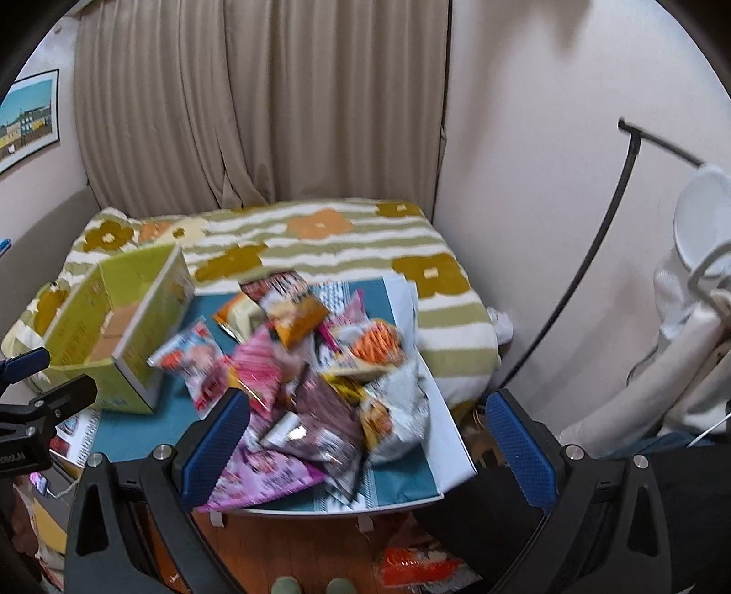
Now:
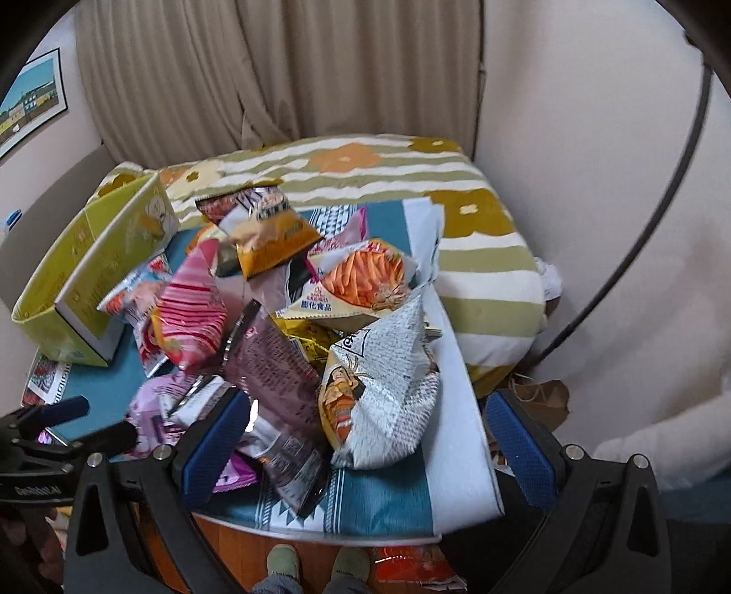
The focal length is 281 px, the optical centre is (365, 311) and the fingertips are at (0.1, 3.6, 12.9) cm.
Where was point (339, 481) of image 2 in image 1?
[369, 475]
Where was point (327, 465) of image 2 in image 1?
[362, 465]
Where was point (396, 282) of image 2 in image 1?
[395, 347]
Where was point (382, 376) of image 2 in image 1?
[399, 403]
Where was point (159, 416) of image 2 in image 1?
[245, 446]
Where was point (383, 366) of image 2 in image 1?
[398, 397]
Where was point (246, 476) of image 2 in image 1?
[316, 476]
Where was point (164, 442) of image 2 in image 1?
[250, 463]
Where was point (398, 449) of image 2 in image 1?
[416, 437]
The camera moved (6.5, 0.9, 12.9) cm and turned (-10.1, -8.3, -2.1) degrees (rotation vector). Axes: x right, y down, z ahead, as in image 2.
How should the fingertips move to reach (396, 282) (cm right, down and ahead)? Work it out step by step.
Match in image 1: (395, 347)
Lens distortion: small
With the camera's turn undone = (395, 347) rotated by (10.1, 8.3, 2.1) degrees = (436, 299)
Parallax in x = 436 - 396 = 40 px
Pixels from centre = 436 - 365 = 71 px
Depth = (focal length * move right - pixels from centre * move ahead) / parallax = (281 * 6.5 - 71 * 12.9) / 40 = (1826.5 - 915.9) / 40 = 910.6 / 40 = 22.8 cm
Right of the camera = (x - centre x) * depth / focal length = (396 - 365) * 22.8 / 281 = 2.5 cm
Down from the camera = (y - centre y) * depth / focal length = (282 - 311) * 22.8 / 281 = -2.4 cm
From the fingertips = (right, down, depth) - fingertips = (2.5, -2.4, 22.8) - (0.1, 3.6, 12.9) = (2.4, -6.0, 9.9) cm
Between the fingers? no
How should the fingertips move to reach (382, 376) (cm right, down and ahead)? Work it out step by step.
Match in image 1: (399, 403)
Lens distortion: small
With the camera's turn undone = (399, 403) rotated by (10.1, 8.3, 2.1) degrees = (437, 354)
Parallax in x = 437 - 382 = 55 px
Pixels from centre = 437 - 365 = 72 px
Depth = (focal length * move right - pixels from centre * move ahead) / parallax = (281 * 6.5 - 72 * 12.9) / 55 = (1826.5 - 928.8) / 55 = 897.7 / 55 = 16.3 cm
Right of the camera = (x - centre x) * depth / focal length = (382 - 365) * 16.3 / 281 = 1.0 cm
Down from the camera = (y - centre y) * depth / focal length = (376 - 311) * 16.3 / 281 = 3.8 cm
From the fingertips = (right, down, depth) - fingertips = (1.0, 3.8, 16.3) - (0.1, 3.6, 12.9) = (0.9, 0.2, 3.4) cm
Between the fingers? no
